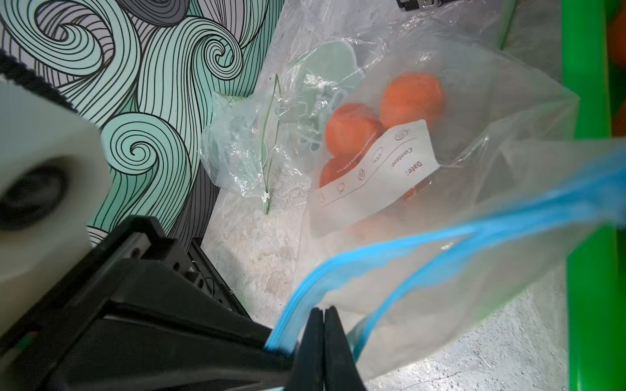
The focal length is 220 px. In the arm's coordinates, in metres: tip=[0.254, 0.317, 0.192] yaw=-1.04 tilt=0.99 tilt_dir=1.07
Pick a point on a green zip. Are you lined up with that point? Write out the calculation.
Green zip: pixel (268, 142)
Where the gripper would land if lowered straight down: (429, 294)
Error right in the picture ≈ -0.280 m
Error up in the picture ≈ 0.271 m
Picture right, in the arm's axes = (cos(yaw), sin(yaw)) = (cos(-1.04), sin(-1.04)) = (0.506, -0.862)
Picture up, in the arm's axes = (-sin(yaw), cos(yaw)) = (0.862, 0.506)
Move = error right × picture right + error up × picture up = -0.280 × (0.506, -0.862) + 0.271 × (0.862, 0.506) = (0.092, 0.378) m
Goal = tip + move = (0.254, 0.317) + (0.092, 0.378) = (0.346, 0.695) m
Length of the move = √(0.092² + 0.378²) = 0.389 m
Lined up (within 0.02 m)? 0.389 ≥ 0.02, so no
